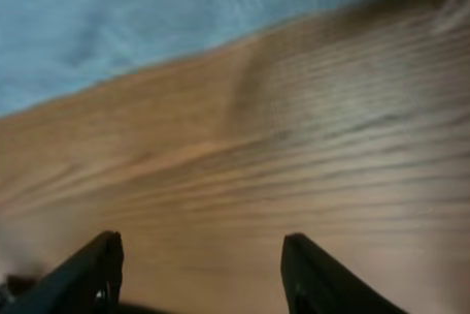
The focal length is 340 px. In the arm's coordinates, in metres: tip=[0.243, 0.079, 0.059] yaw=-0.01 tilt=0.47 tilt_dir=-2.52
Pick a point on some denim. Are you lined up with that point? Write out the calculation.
Denim: pixel (14, 21)
Spot straight below the gripper: (265, 108)
Offset right in the image ~ -0.138 m
Offset up in the image ~ 0.018 m
Image right, in the arm's axes = (cos(yaw), sin(yaw)) = (cos(-0.01), sin(-0.01)) = (1.000, -0.010)
Image up, in the arm's axes = (-sin(yaw), cos(yaw)) = (0.010, 1.000)
Move = offset right * image right + offset up * image up = -0.138 * (1.000, -0.010) + 0.018 * (0.010, 1.000) = (-0.138, 0.019) m
New position = tip + move = (0.243, 0.079) + (-0.138, 0.019) = (0.105, 0.098) m
Length of the move = sqrt((-0.138)**2 + 0.019**2) = 0.139 m
Lined up (within 0.02 m)? 0.139 >= 0.02, so no
